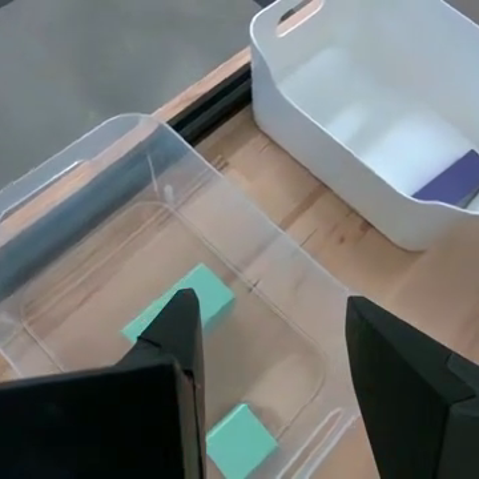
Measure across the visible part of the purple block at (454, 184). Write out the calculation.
True size ≈ 3.0 cm
Edges: (443, 170), (468, 202)
Size in pixels = √((468 − 443)² + (202 − 170)²) = 41 px
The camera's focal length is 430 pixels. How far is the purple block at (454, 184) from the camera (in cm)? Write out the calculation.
Distance from the camera = focal length × true size ÷ size in pixels = 430 × 3.0 ÷ 41 = 31.5 cm
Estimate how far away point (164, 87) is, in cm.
138.0
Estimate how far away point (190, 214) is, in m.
0.30
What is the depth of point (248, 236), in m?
0.30
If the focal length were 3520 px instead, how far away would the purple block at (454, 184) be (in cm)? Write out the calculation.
Distance from the camera = focal length × true size ÷ size in pixels = 3520 × 3.0 ÷ 41 = 257.6 cm
